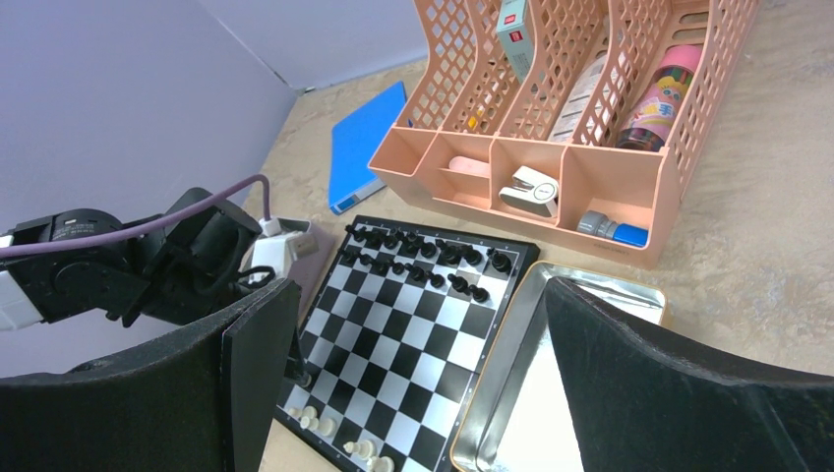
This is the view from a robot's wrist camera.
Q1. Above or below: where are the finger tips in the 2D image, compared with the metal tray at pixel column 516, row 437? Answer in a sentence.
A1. The finger tips appear above the metal tray at pixel column 516, row 437 in the 2D image.

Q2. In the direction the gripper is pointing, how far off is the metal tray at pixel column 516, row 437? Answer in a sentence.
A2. In the pointing direction, the distance still to close between the jaws and the metal tray is 1.6 cm.

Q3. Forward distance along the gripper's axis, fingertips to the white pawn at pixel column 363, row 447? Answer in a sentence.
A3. The gripper's remaining advance to be level with the white pawn at pixel column 363, row 447 is 2.3 cm.

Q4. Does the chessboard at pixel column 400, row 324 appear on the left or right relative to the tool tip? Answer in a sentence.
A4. To reach the chessboard, the hand has to go left.

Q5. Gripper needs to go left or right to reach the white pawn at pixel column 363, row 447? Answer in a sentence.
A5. With respect to the fingers, the white pawn at pixel column 363, row 447 is located on the left.

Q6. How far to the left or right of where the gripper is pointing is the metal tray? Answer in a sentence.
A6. The arm's lateral step to align the jaws with the metal tray is 8.1 cm to the right.

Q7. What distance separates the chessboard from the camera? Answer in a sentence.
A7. The chessboard has a depth from the camera of 47.6 cm.

